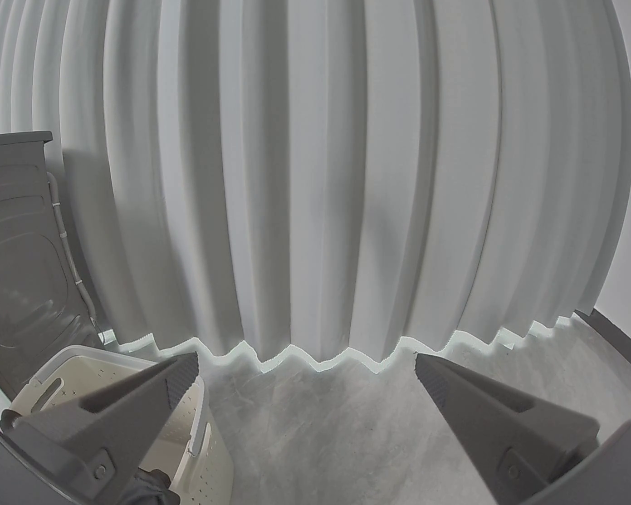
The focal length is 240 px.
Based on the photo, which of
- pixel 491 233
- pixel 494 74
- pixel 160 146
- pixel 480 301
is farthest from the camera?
pixel 480 301

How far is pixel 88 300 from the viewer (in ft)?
1.841

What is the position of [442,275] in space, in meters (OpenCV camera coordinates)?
(0.407, 0.076, 0.712)

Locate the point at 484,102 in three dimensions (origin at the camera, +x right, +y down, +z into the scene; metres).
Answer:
(0.456, -0.388, 0.477)

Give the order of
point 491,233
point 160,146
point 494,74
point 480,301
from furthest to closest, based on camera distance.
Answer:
point 480,301, point 491,233, point 160,146, point 494,74

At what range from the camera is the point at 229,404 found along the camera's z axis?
0.632 meters

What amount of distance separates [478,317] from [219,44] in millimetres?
1233

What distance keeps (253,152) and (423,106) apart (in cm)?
42.7

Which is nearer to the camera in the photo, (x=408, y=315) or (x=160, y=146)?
(x=160, y=146)

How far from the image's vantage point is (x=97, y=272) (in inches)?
24.47

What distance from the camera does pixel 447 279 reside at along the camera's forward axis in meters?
0.706

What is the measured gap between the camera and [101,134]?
0.529m

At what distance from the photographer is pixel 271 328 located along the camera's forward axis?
29.32 inches

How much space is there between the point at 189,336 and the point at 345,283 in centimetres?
64.3

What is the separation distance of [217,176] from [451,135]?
0.663m

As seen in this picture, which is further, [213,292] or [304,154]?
[213,292]

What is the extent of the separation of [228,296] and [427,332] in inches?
27.80

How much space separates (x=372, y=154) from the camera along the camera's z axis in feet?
1.912

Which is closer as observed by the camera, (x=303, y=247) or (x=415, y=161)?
(x=415, y=161)

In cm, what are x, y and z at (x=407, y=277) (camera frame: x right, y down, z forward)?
(27.0, 7.5, 67.4)

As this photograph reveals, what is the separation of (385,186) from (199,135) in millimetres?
504

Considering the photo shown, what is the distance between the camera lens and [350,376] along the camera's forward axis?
2.462 ft

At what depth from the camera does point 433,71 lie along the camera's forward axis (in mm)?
490
